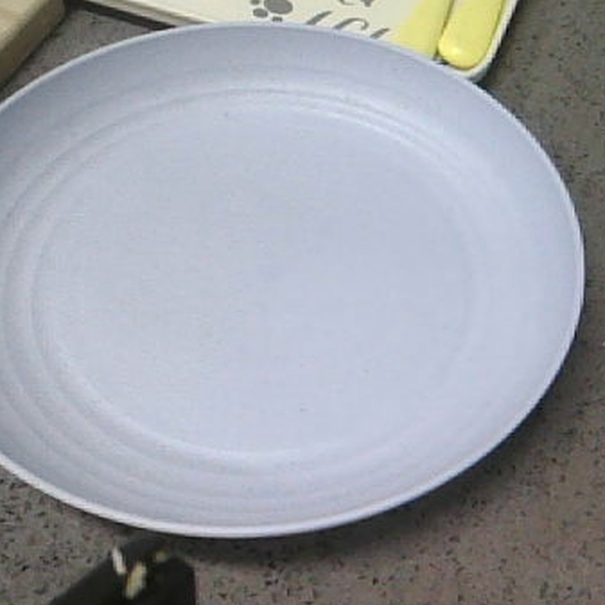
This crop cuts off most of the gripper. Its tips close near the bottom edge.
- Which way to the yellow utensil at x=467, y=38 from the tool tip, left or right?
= right
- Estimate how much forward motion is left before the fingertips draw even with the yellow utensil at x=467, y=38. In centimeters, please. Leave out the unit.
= 33.6
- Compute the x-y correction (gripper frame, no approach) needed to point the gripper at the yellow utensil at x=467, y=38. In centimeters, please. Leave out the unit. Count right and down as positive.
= [1.5, -6.1]
